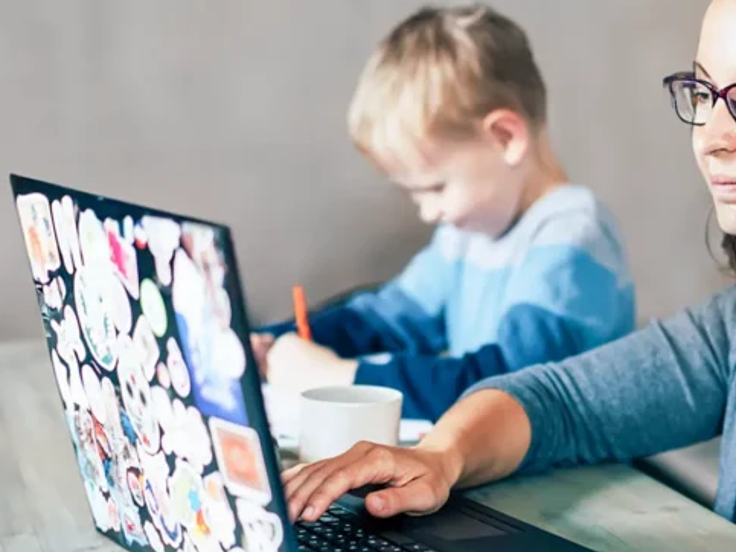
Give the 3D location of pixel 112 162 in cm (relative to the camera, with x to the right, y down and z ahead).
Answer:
(-37, -16, 217)

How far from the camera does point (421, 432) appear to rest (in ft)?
4.45

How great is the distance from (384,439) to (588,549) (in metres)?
0.29

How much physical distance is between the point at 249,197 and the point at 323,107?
17 centimetres

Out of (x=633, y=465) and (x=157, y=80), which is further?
(x=157, y=80)

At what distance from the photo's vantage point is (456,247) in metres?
1.96

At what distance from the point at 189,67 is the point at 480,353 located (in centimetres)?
82

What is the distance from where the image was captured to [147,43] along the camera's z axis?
216 centimetres

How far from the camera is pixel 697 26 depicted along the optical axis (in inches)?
88.2

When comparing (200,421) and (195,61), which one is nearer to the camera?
(200,421)

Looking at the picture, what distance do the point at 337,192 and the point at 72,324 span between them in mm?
1323

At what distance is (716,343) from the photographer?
1252 millimetres

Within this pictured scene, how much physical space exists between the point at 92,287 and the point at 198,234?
0.19m

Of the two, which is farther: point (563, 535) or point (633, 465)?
point (633, 465)

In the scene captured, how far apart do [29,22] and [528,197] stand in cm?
78

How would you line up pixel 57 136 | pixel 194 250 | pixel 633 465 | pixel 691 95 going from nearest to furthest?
pixel 194 250
pixel 691 95
pixel 633 465
pixel 57 136

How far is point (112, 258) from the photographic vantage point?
32.0 inches

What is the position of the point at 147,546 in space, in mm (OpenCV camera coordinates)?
(-139, 171, 953)

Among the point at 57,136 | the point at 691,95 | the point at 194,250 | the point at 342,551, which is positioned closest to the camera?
the point at 194,250

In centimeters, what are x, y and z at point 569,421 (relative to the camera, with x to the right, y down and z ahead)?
(17, 12, 122)

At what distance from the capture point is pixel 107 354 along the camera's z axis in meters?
0.87

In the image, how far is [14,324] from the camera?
2.19 meters

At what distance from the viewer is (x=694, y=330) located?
1.26 meters
